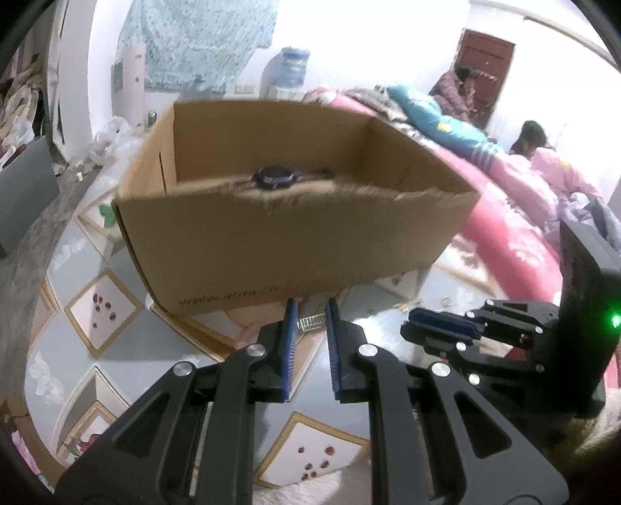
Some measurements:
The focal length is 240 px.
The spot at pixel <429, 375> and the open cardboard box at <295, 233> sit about 10 cm from each other.
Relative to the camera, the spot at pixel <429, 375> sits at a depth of 6 cm.
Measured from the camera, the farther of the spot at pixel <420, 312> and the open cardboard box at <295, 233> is the spot at pixel <420, 312>.
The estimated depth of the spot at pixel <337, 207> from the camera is 13 cm.
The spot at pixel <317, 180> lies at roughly 35 cm from the camera.
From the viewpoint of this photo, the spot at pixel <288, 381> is 7 cm away.
